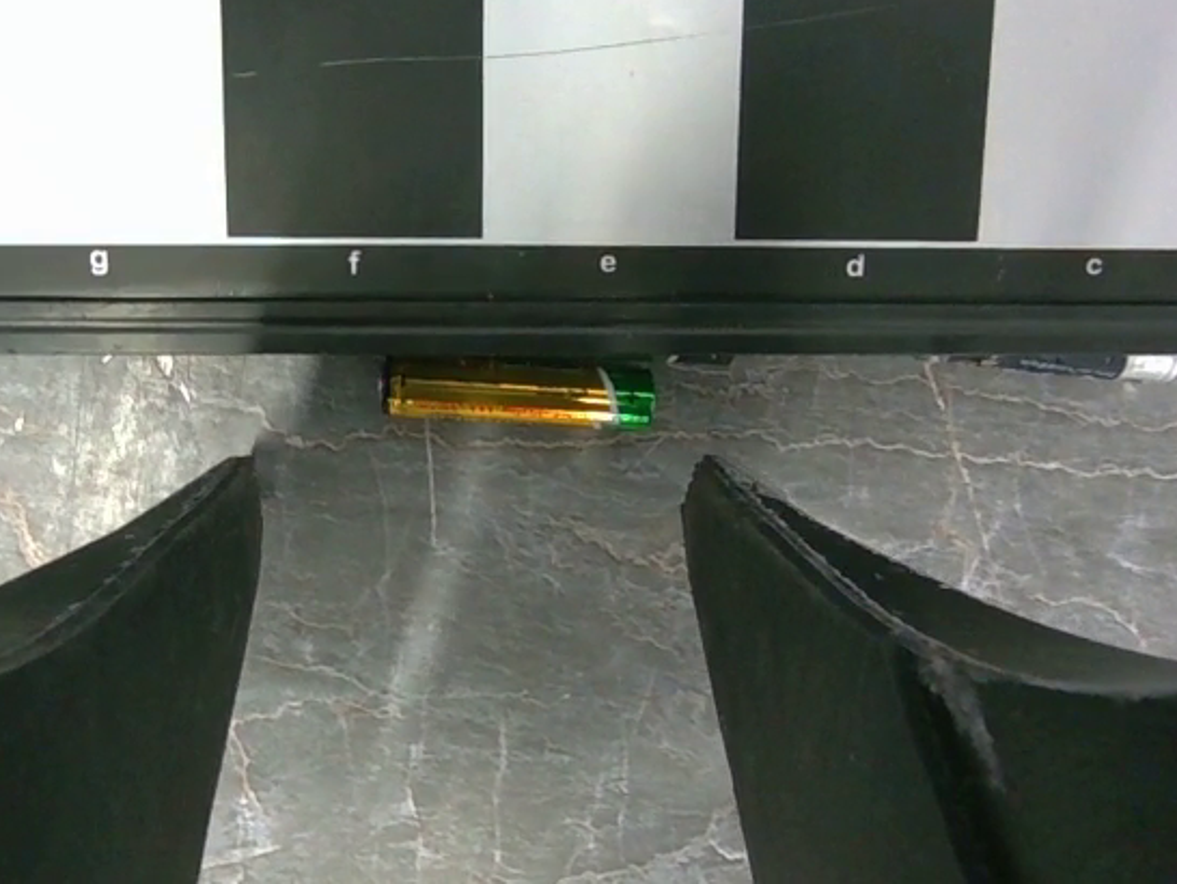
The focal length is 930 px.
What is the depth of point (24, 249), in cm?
12.8
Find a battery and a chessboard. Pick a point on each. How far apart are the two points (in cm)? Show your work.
Battery: pixel (438, 389), depth ≈ 14.3 cm
Chessboard: pixel (236, 74), depth ≈ 12.6 cm
Difference across the image ≈ 5.1 cm
Depth difference = 14.3 − 12.6 = 1.7 cm
Distance = √(difference across the image² + depth difference²) = √(5.1² + 1.7²) = 5.4 cm
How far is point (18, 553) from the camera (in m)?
0.15
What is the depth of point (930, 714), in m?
0.07
